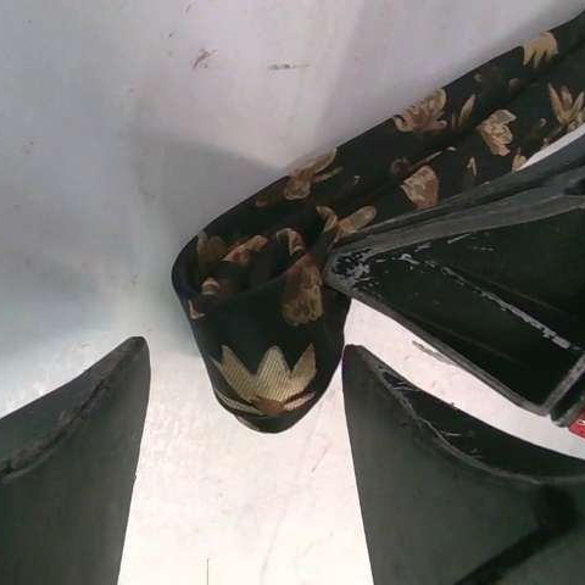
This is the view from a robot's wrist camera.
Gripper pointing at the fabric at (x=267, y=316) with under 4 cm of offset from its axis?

Yes.

